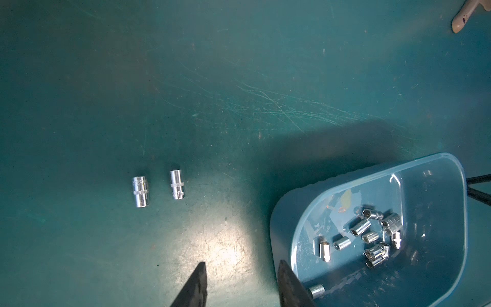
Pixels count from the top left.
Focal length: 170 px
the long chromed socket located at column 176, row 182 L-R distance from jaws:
Left by 6cm.
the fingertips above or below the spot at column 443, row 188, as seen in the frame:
Below.
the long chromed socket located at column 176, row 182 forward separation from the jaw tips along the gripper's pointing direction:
7cm.
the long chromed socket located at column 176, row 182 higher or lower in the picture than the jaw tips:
Higher.
